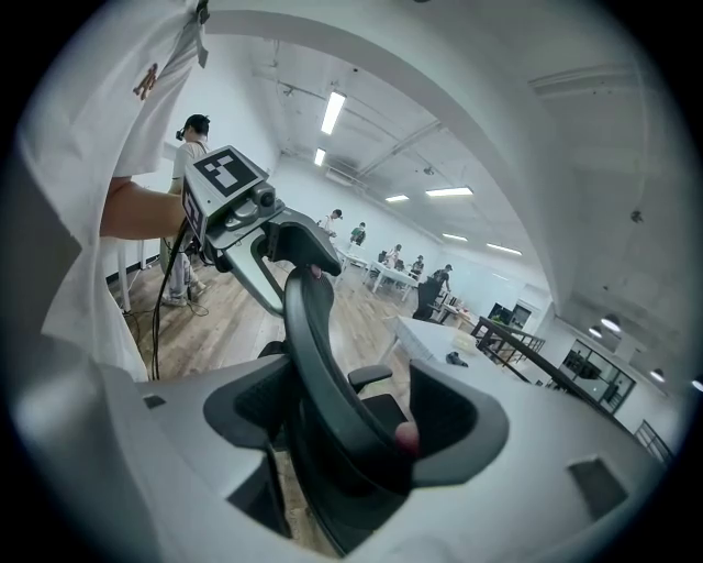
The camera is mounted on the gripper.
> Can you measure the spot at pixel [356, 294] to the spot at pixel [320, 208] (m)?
3.43 m.
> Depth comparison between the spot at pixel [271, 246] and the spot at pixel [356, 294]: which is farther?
The spot at pixel [356, 294].
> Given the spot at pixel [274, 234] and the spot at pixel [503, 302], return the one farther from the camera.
The spot at pixel [503, 302].
